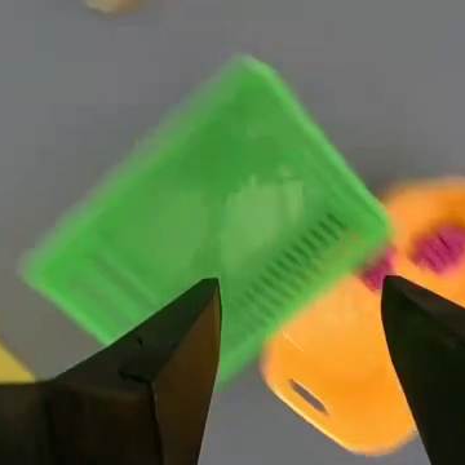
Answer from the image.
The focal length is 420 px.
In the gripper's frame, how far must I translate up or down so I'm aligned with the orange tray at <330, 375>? 13.9 centimetres down
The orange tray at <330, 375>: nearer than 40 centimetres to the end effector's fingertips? Yes
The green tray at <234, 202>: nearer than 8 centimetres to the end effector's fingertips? No
